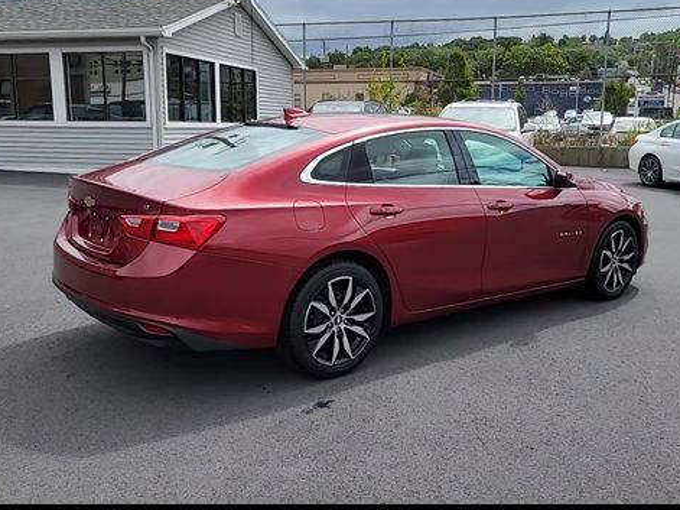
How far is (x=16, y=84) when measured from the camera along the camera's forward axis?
1553 cm

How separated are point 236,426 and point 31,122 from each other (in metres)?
13.8

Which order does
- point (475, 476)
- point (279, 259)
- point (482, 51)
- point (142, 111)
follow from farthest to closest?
point (482, 51), point (142, 111), point (279, 259), point (475, 476)

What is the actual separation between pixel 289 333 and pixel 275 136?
4.54ft

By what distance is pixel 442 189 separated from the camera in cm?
465

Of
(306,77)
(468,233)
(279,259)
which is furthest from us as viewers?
(306,77)

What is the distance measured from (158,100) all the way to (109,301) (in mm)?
11620

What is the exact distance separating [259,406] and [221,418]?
0.23 m

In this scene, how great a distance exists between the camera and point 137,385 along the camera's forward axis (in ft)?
13.6

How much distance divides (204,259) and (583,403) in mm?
2218

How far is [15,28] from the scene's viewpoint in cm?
1504

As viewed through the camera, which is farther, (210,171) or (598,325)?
(598,325)

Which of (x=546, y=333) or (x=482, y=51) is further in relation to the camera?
(x=482, y=51)

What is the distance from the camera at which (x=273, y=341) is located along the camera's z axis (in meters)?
3.98

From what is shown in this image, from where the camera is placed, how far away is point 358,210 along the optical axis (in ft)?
13.8

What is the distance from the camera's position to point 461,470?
10.4ft

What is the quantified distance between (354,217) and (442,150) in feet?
3.44

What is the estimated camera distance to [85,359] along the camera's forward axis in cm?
456

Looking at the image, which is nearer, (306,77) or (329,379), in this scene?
(329,379)

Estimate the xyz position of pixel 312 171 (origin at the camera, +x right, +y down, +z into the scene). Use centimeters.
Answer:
(-16, -50, 417)

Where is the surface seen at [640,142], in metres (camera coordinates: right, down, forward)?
(6.32, -2.37, 14.40)

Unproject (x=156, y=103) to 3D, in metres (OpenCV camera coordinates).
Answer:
(-3.80, -3.15, 14.70)

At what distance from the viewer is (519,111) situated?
44.1 ft
